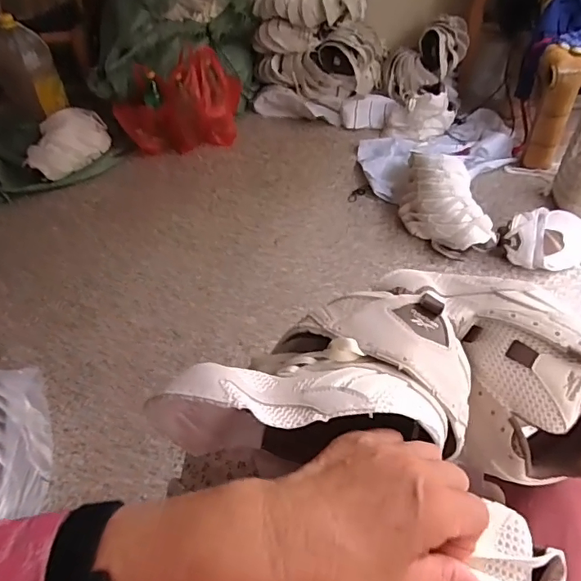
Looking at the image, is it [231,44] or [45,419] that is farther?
[231,44]

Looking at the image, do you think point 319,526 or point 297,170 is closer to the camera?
point 319,526

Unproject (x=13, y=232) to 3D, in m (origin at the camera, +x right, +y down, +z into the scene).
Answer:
(-0.783, -0.163, 1.391)

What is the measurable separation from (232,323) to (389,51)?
54.53 inches

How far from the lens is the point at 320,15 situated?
1.686 metres

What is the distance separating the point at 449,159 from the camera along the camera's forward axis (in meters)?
1.342

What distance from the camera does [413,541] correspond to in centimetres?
22.6

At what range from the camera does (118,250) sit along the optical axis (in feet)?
4.384

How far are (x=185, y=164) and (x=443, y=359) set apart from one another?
57.16 inches

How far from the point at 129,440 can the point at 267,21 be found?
59.10 inches

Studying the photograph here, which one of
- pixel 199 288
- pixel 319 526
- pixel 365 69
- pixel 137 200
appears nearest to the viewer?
pixel 319 526

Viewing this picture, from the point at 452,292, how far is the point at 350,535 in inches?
10.37

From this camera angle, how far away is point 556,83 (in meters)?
1.360

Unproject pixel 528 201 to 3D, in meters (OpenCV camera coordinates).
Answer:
(0.687, -0.256, 1.422)

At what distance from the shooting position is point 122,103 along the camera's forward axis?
1.624 meters

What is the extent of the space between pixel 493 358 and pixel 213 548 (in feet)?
0.829

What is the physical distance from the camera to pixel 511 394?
36.2 cm

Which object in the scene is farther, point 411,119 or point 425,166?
point 411,119

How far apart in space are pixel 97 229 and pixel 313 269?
65.8 cm

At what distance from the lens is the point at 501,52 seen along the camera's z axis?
5.769 feet

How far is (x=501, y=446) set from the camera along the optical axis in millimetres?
363

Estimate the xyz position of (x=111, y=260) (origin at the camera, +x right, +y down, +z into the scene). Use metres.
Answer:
(-0.472, -0.079, 1.300)

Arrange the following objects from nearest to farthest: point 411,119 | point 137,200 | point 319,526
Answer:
point 319,526
point 137,200
point 411,119
